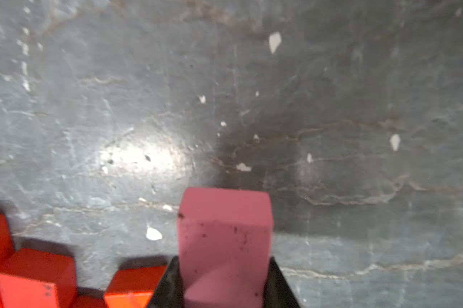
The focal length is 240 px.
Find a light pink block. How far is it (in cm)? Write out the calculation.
Location: (225, 236)
Edges: (180, 266), (268, 266)
Span in pixels = 268 - 180 = 88 px
True span ≈ 3.0 cm
Depth = focal length * true span / span in pixels = 240 * 3.0 / 88 = 8.2 cm
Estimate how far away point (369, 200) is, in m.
0.10
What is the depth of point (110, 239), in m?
0.12
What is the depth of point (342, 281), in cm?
11.8
